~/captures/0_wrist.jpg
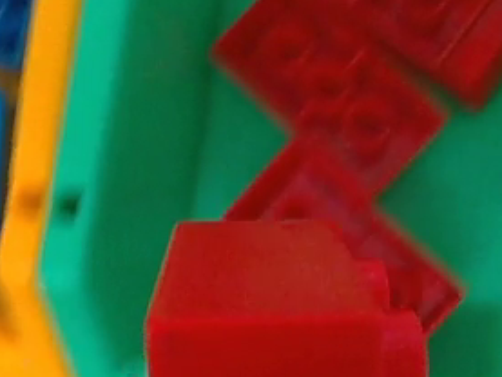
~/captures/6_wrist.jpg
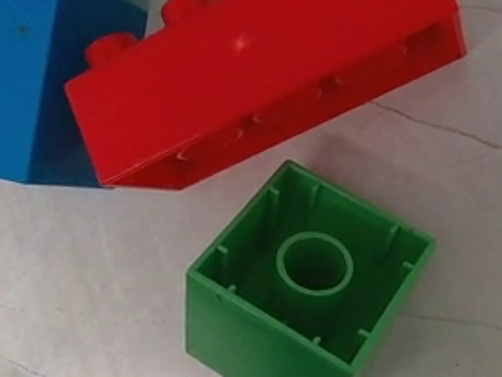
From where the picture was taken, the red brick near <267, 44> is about 111 millimeters away.
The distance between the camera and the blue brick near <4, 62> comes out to 127 millimeters.
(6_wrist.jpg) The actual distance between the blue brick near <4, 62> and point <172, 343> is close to 65 millimeters.
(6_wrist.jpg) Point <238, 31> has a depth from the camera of 113 millimeters.
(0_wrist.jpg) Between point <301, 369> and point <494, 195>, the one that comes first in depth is point <301, 369>.
